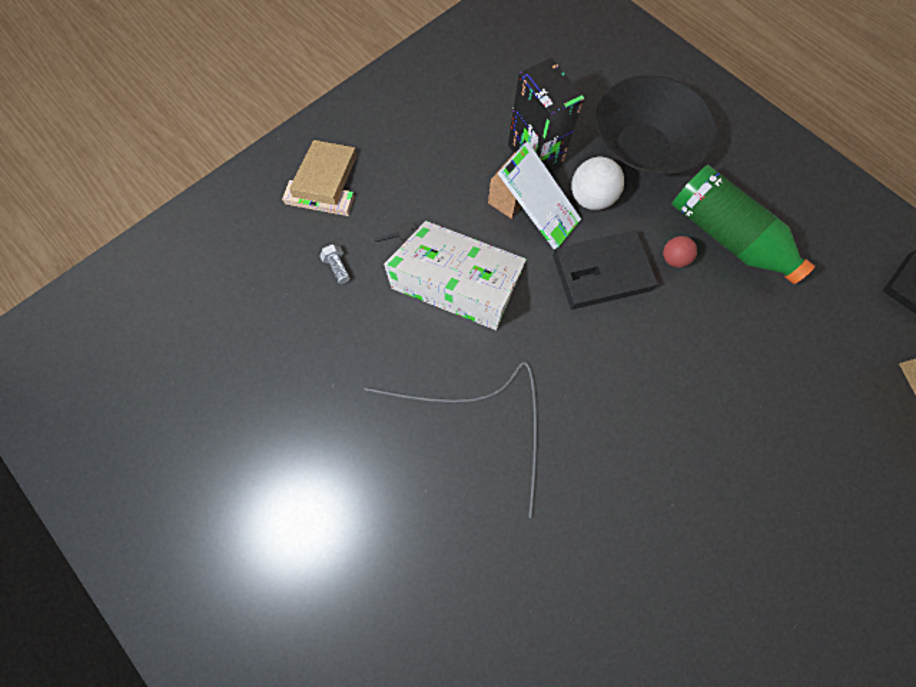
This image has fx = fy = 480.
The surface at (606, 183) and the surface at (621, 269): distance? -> 110 mm.
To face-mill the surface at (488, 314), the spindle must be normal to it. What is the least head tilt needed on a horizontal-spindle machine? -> 1 deg.
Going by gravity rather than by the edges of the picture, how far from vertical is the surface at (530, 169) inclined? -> 54 deg.
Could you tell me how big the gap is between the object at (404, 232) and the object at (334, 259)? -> 46 mm.
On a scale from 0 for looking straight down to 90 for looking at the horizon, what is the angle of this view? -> 17 deg.
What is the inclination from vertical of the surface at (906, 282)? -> 89 deg.
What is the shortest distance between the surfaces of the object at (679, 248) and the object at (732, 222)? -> 28 mm.
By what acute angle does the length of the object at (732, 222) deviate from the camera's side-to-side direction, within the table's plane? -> 46 deg.
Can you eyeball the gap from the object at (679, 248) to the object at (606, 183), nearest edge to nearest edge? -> 86 mm.
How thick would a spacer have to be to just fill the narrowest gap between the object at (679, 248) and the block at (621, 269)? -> 25 mm.
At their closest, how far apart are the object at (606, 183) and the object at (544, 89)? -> 30 mm.
